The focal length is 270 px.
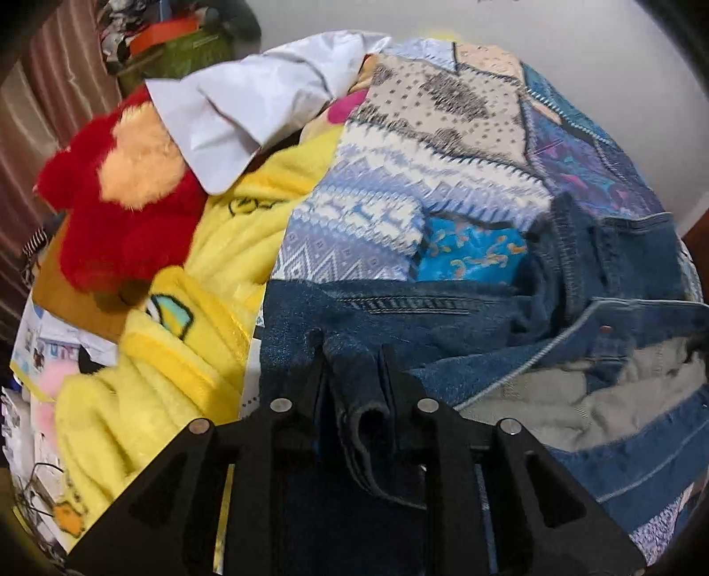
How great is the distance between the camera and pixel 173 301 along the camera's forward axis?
5.84 inches

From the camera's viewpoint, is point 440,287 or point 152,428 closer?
point 152,428

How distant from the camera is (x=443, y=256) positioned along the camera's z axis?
175 mm

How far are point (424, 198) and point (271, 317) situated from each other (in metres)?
0.14

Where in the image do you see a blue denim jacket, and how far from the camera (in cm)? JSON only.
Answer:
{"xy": [510, 324], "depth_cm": 14.1}

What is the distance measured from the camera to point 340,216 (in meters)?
0.17

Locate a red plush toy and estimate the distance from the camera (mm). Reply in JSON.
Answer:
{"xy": [128, 213], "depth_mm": 181}

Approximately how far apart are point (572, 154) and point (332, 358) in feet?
1.55

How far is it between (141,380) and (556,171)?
0.46 meters

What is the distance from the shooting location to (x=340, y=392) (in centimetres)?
8.7

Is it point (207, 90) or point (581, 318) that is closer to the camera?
point (581, 318)

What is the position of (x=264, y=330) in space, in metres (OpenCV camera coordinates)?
(-0.046, 0.023, 0.132)

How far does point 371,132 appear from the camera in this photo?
23.8cm

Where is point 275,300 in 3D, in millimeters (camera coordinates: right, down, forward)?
(-42, 8, 139)

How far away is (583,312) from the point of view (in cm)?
13.2

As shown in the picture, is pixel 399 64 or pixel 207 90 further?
pixel 399 64

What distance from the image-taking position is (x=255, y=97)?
256 mm

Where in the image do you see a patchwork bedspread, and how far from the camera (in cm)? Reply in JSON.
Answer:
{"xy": [399, 177], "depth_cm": 20.7}

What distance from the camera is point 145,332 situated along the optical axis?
0.13 metres

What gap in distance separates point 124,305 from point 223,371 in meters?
0.21

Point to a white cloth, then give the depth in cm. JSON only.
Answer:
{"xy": [248, 107], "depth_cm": 25.0}

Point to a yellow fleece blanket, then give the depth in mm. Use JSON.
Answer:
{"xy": [213, 275], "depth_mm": 166}

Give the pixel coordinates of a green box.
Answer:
(177, 49)
